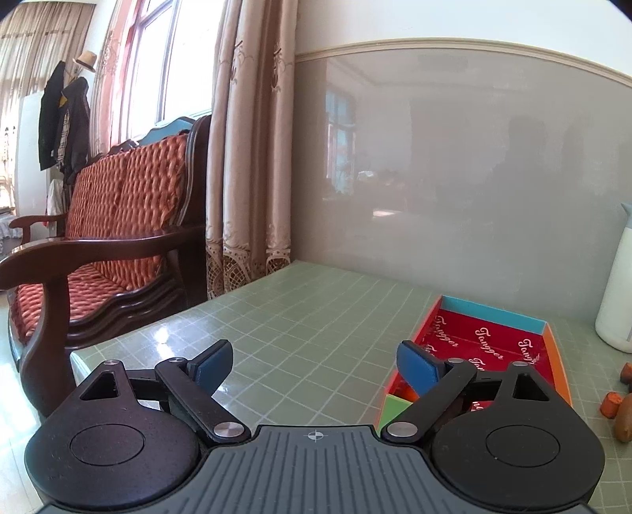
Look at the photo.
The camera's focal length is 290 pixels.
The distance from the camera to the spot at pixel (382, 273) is 649 millimeters.
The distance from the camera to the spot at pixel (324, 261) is 720 millimeters.
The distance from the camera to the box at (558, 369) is 211 millimeters.
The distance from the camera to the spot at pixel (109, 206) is 974 millimeters.
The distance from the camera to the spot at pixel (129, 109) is 1335 millimeters.
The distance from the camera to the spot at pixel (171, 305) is 703 millimeters.
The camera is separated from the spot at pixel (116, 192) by 950 millimeters.
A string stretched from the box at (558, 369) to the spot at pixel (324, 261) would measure 571 millimeters.
